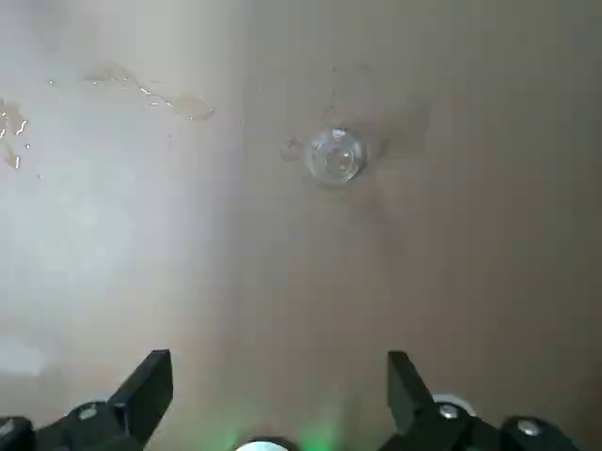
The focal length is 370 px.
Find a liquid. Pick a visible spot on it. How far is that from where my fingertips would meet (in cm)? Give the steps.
Where the fingertips would meet: pixel (282, 354), depth ≈ 15.6 cm
Liquid: pixel (189, 107), depth ≈ 56.8 cm
Forward = object depth − fingertip depth = 56.8 − 15.6 = 41.2 cm
Right of the fingertips ≈ -16.8 cm
Down from the fingertips ≈ -24.2 cm
Distance = √(forward² + right² + down²) = √(41.2² + (-16.8)² + (-24.2)²) = 50.6 cm
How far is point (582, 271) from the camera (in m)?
0.60
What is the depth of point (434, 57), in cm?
53.8
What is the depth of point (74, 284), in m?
0.64
